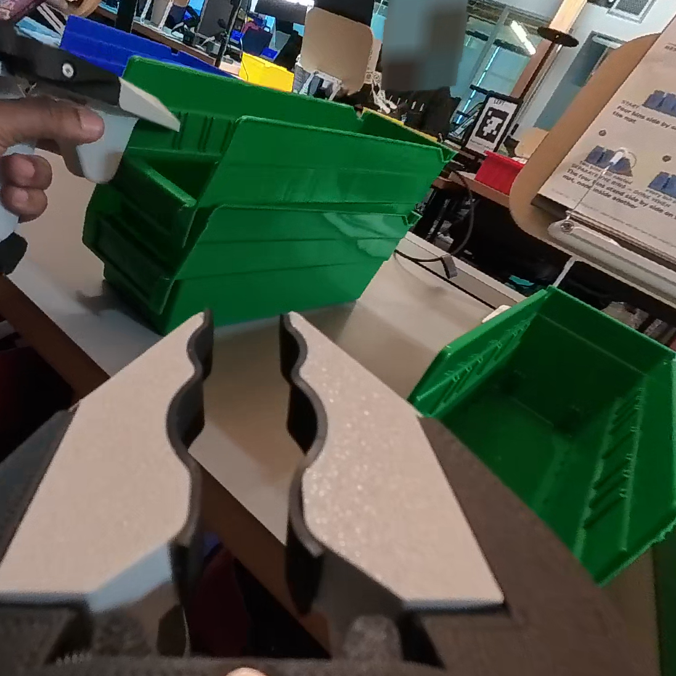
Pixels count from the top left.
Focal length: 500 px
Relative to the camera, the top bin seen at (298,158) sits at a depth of 0.30m.
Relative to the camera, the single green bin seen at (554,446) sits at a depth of 0.45m.
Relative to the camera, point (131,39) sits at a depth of 0.88m.
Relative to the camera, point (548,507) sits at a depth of 0.34m.
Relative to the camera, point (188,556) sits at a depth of 0.07m.
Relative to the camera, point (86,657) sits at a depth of 0.06m.
